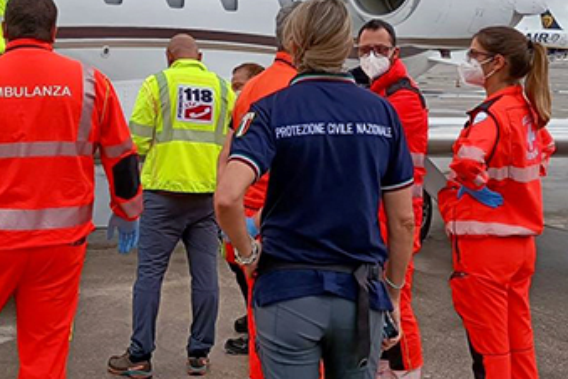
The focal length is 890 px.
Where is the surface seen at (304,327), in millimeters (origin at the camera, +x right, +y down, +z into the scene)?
(56, 421, 2839)

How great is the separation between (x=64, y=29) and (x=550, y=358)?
15.4ft

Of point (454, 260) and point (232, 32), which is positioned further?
point (232, 32)

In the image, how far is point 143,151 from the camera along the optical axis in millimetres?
5053

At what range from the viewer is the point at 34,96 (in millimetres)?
3584

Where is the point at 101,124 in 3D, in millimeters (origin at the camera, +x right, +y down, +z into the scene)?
(-800, -281, 3852)

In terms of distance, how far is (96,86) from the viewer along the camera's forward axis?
3.82 m

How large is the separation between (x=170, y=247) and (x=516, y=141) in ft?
6.91

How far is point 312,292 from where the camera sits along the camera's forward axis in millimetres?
2848

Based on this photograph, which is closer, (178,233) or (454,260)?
(454,260)

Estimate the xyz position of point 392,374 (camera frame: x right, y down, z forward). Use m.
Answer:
(0.52, 0.89, 4.54)

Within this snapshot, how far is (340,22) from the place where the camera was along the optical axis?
2991mm

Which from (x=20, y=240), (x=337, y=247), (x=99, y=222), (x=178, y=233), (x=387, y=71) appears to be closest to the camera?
(x=337, y=247)

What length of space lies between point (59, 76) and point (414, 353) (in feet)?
7.05

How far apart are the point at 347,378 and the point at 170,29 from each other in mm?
6376

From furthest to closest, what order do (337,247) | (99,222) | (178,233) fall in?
(99,222)
(178,233)
(337,247)

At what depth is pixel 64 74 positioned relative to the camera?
12.0 ft

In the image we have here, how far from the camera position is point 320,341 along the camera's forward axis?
9.47ft

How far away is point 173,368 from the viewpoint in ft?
17.5

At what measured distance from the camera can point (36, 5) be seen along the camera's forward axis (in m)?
3.72

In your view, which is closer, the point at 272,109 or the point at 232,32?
the point at 272,109

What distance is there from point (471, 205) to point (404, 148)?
90cm

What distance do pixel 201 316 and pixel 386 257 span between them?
226cm
